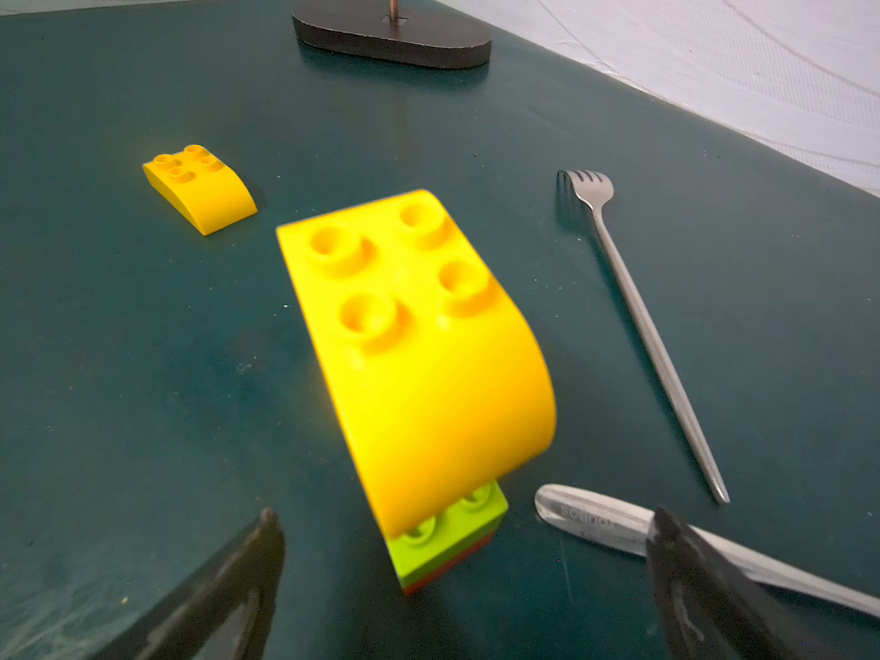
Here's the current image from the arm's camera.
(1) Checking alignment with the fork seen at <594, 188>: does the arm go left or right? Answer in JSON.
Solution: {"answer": "right"}
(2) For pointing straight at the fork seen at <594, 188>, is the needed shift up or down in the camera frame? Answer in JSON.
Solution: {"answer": "up"}
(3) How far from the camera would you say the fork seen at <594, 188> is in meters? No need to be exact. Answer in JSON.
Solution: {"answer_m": 0.25}
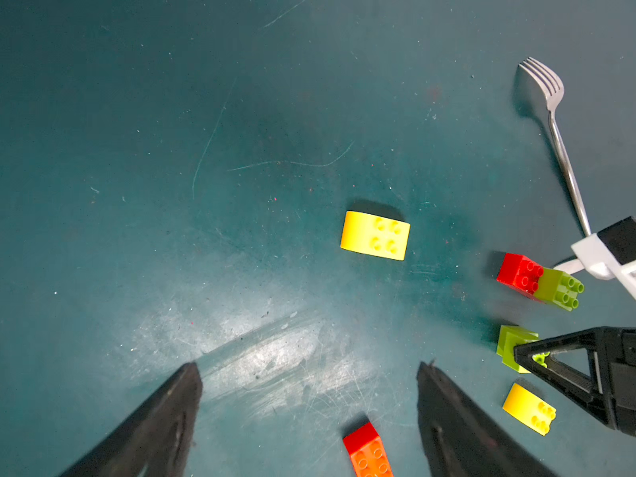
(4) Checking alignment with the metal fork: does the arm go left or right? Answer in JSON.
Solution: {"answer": "right"}
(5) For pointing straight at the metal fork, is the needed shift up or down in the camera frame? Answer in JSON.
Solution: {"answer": "up"}
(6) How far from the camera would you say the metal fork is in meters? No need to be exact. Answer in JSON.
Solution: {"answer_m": 0.28}
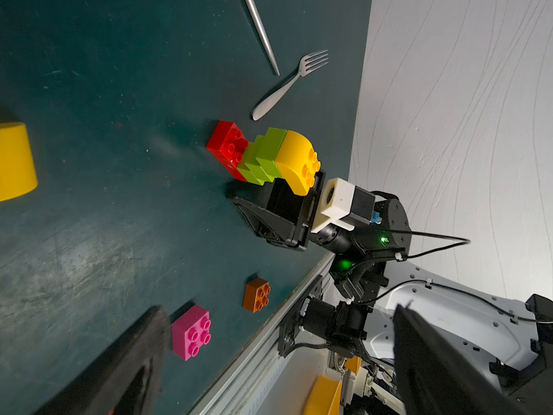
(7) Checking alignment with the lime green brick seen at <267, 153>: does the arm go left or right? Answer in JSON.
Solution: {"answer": "left"}
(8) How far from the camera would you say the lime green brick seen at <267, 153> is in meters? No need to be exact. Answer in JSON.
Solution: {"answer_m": 0.24}
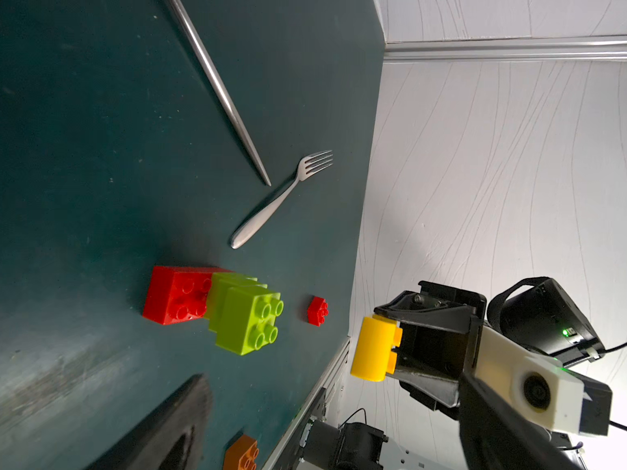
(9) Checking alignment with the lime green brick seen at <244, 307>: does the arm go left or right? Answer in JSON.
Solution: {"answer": "left"}
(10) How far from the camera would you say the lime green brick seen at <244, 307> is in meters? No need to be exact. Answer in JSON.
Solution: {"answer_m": 0.16}
